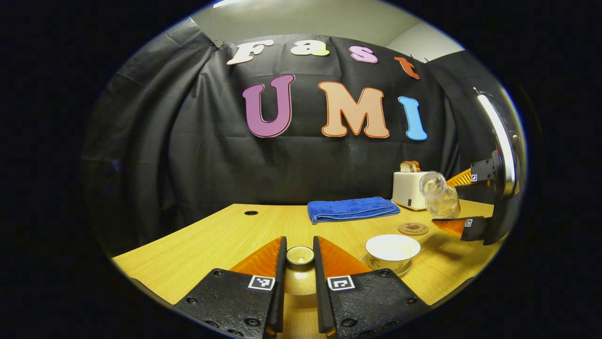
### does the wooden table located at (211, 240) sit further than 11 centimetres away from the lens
Yes

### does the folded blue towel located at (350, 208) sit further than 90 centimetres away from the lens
No

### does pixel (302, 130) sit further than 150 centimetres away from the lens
No

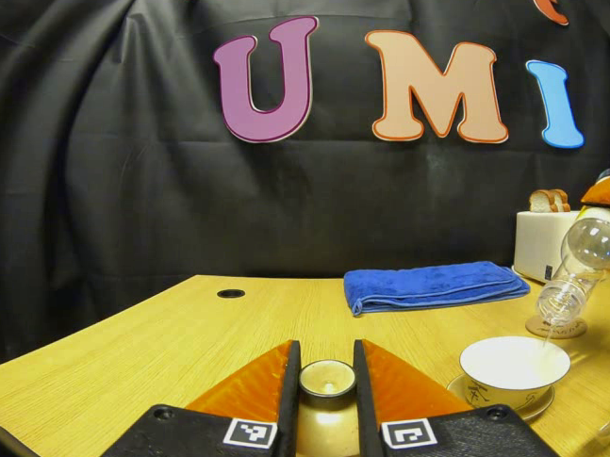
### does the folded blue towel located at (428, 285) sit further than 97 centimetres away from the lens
No

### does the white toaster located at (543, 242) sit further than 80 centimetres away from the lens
No

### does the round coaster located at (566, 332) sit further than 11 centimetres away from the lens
Yes

